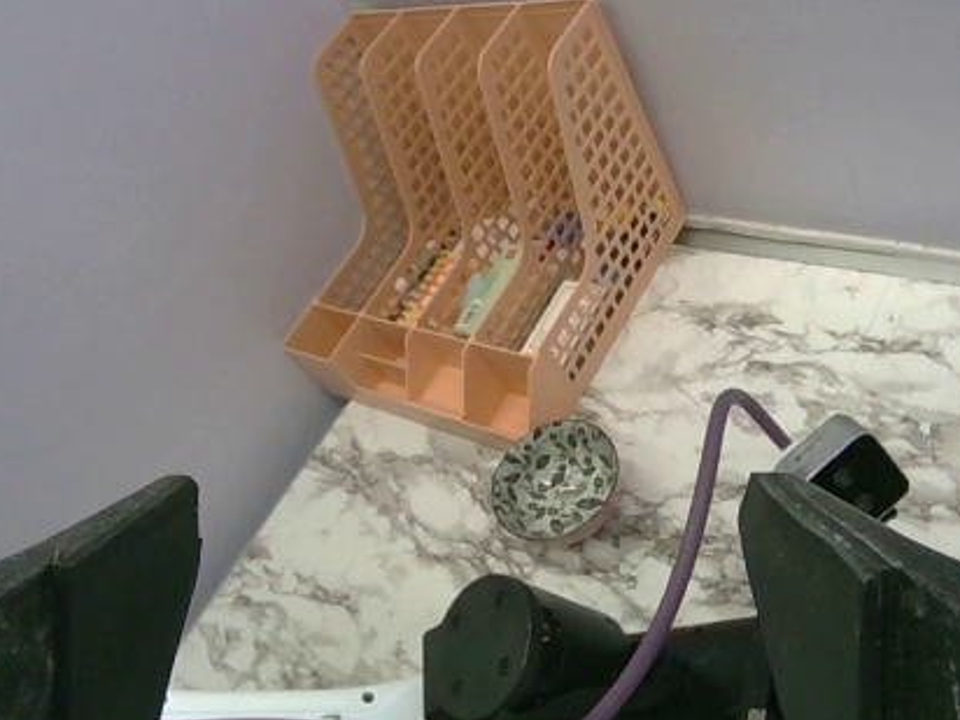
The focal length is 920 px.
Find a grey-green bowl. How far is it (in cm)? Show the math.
Position in the image: (558, 476)
Endpoints: (492, 482), (618, 482)
Size in pixels = 618 - 492 = 126 px
Physical size ~ 11.1 cm
Depth = focal length * physical size / size in pixels = 920 * 11.1 / 126 = 81.0 cm
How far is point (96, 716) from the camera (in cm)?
11.0
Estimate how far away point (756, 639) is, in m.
0.345
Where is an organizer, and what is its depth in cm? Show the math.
Position in the image: (520, 206)
Endpoints: (470, 433), (513, 2)
Size in pixels = sqrt((513 - 470)**2 + (433 - 2)**2) = 433 px
Physical size ~ 40.1 cm
Depth = focal length * physical size / size in pixels = 920 * 40.1 / 433 = 85.2 cm
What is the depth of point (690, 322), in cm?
89.3
